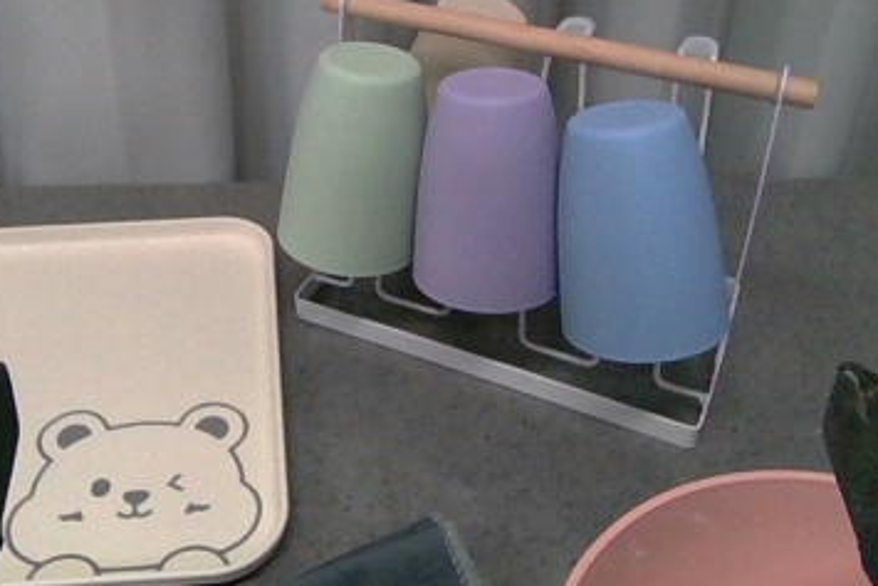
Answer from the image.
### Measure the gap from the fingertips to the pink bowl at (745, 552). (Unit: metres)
0.314 meters.

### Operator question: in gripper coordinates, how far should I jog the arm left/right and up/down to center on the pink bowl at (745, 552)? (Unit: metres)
0.145 meters to the right; 0.227 meters down.

